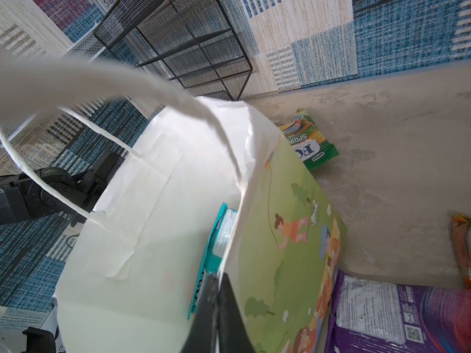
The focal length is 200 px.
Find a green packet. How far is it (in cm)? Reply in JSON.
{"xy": [315, 150], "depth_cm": 36.8}
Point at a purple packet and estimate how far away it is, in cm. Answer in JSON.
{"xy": [385, 318], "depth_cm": 21.0}
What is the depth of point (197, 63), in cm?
64.8
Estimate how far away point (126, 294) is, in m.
0.211
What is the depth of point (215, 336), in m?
0.064
